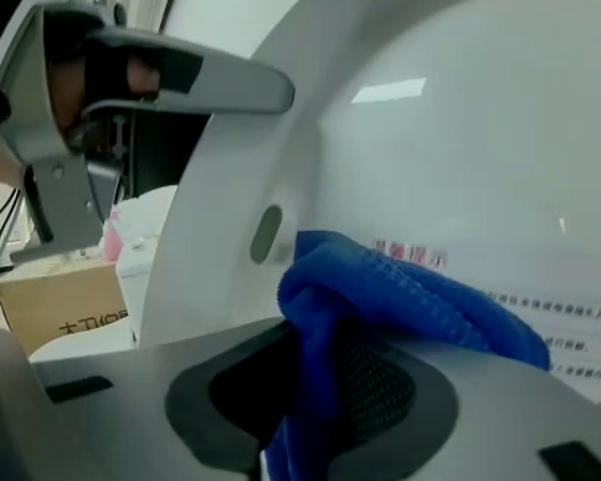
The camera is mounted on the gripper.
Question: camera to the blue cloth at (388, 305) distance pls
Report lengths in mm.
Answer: Approx. 90 mm.

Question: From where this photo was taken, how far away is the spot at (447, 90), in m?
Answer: Approx. 0.072 m.

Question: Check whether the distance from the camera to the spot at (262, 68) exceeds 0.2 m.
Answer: Nope.

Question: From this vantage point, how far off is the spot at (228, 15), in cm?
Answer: Approx. 37.1 cm.

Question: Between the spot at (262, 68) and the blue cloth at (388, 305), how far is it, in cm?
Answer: Approx. 13.2 cm.

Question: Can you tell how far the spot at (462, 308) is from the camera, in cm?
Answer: Approx. 8.1 cm.

